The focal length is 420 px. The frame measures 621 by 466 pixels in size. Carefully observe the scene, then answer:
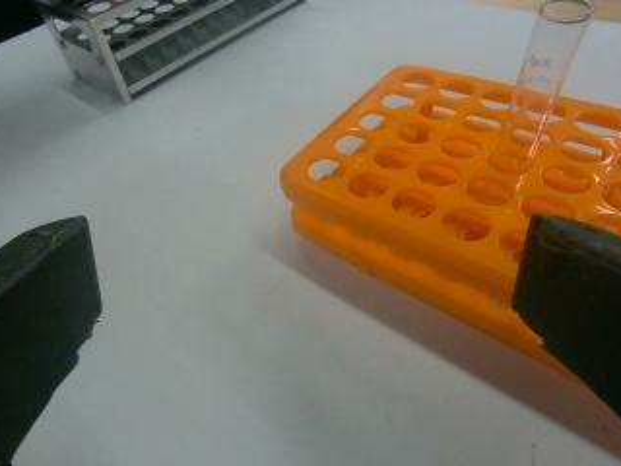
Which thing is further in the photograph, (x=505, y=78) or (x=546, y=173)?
(x=505, y=78)

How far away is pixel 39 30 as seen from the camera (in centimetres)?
49.4

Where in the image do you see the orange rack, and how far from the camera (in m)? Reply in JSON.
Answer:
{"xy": [447, 183], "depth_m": 0.191}

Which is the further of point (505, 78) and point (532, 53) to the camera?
point (505, 78)

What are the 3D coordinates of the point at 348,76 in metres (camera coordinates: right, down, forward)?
(0.030, -0.128, 0.349)

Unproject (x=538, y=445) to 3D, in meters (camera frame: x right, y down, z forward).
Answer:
(0.083, 0.078, 0.161)

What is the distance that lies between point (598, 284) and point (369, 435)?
12.0cm

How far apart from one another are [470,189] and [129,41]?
0.301 metres

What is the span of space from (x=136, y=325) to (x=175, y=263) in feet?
0.134

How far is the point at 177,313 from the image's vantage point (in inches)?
8.26

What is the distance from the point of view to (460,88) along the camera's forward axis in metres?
0.240

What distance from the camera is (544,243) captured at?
0.080 metres

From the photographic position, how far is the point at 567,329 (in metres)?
0.079

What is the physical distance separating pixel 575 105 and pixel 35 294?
0.239m

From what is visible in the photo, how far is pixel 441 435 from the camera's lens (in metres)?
0.165

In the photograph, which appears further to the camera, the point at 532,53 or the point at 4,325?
the point at 532,53

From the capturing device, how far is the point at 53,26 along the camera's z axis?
14.11 inches

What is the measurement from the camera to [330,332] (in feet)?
0.647
